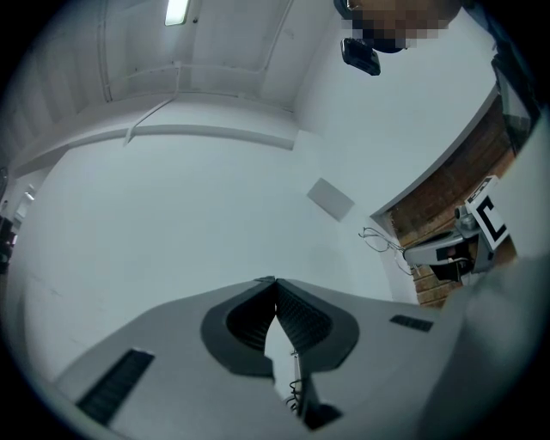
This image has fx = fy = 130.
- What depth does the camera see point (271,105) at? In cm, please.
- 133.7 cm
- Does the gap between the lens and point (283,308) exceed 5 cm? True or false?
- true
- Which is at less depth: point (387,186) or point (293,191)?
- point (387,186)
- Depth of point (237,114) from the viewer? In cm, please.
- 90.5 cm
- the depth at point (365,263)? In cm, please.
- 48.2 cm
